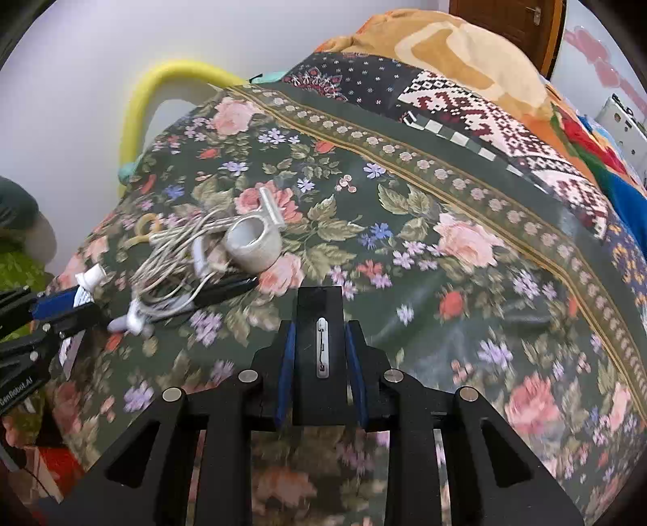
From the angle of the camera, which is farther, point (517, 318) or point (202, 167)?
point (202, 167)

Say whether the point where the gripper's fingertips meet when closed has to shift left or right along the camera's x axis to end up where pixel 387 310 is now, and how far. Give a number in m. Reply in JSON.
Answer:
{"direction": "right", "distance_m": 0.040}

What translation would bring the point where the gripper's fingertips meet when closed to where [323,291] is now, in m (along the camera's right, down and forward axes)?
(0.003, -0.023, 0.009)

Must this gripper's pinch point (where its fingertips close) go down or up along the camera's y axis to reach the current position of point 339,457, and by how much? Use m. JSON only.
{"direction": "down", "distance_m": 0.077}

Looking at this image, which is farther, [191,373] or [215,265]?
[215,265]

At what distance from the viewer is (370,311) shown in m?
0.138

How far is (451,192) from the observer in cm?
18.0

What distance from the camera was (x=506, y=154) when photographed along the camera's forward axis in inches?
6.17

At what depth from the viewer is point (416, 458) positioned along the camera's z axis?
1.67 inches

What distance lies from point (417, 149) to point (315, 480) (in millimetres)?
270

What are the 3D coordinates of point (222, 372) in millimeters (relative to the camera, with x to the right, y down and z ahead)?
(-53, 59, 125)

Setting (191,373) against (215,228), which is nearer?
(191,373)

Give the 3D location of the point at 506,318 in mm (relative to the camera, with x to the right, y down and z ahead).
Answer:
(134, 36, 136)

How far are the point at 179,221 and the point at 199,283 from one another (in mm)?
62

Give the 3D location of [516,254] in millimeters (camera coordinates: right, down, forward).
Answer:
(157, -10, 148)

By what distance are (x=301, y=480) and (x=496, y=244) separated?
0.215 metres

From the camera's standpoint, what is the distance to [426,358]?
0.137 meters

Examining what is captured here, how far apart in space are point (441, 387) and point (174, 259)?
0.653 ft

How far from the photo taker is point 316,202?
0.201 m

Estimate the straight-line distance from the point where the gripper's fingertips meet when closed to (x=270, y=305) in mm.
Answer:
38

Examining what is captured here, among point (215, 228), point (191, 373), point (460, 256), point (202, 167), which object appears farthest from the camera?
point (202, 167)

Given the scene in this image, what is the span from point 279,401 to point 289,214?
15.3 centimetres

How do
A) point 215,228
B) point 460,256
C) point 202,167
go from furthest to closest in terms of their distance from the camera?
point 202,167 → point 215,228 → point 460,256

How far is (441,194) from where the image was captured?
183 mm

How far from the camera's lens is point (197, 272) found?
0.519 ft

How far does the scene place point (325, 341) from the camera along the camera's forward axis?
116 millimetres

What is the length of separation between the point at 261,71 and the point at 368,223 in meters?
0.978
